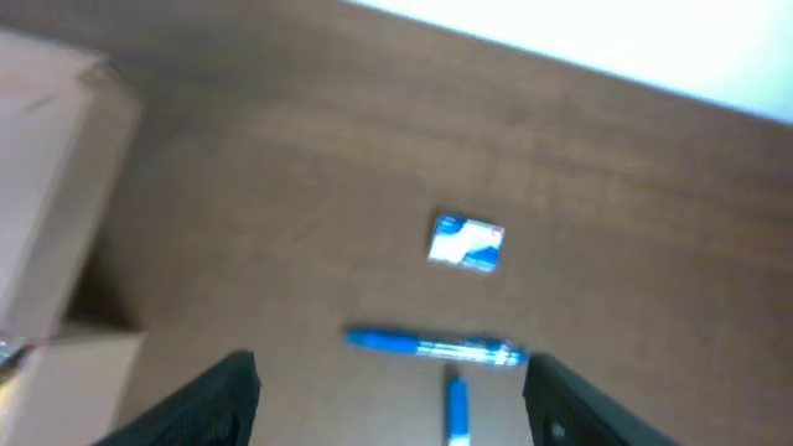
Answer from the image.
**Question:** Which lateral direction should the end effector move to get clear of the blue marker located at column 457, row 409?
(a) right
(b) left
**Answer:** (b)

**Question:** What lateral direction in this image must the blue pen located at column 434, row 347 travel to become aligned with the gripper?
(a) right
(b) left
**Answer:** (b)

